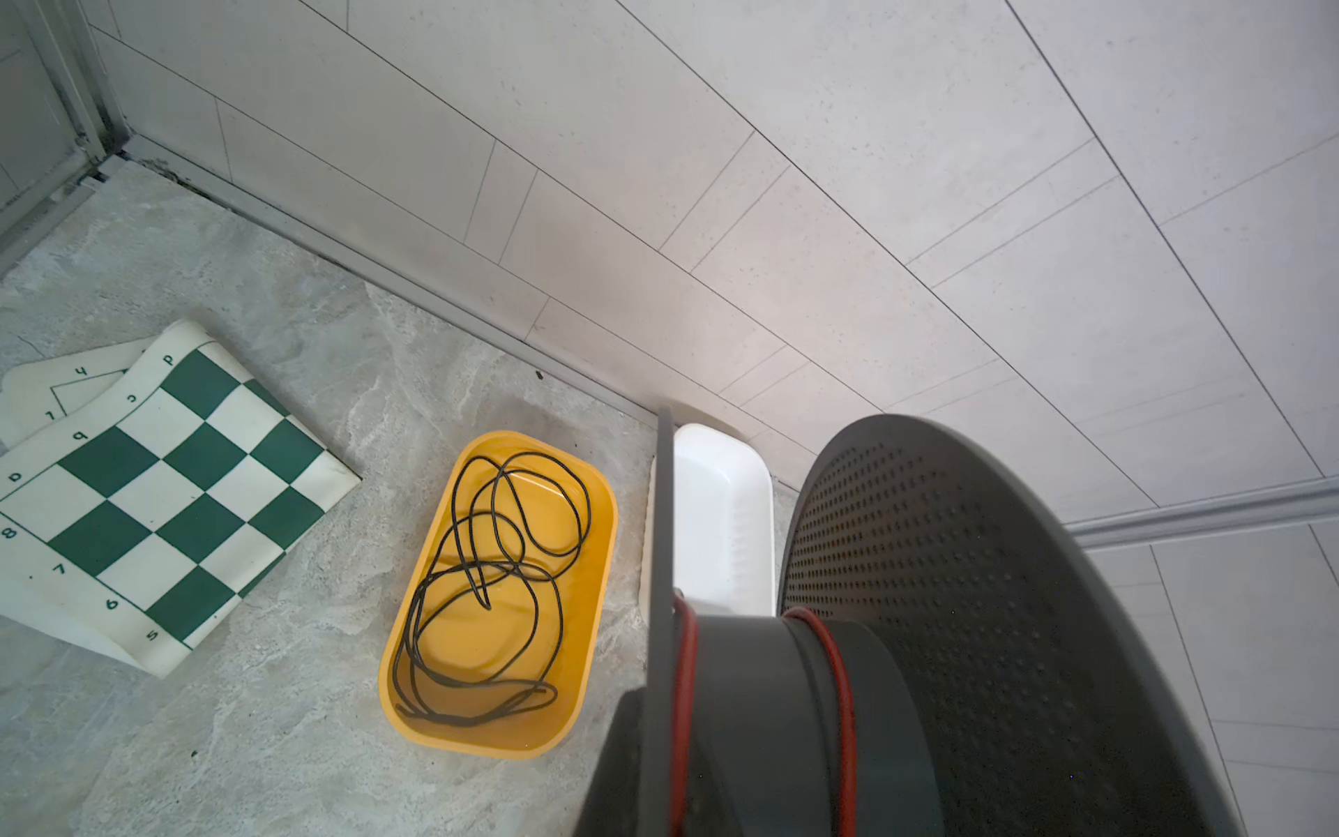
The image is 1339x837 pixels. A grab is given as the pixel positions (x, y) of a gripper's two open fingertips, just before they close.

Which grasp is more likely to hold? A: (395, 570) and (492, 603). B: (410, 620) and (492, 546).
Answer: A

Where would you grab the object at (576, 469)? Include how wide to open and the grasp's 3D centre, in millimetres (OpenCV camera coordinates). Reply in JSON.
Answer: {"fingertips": [[402, 567], [501, 594]], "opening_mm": 90, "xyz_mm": [-177, 116, 430]}

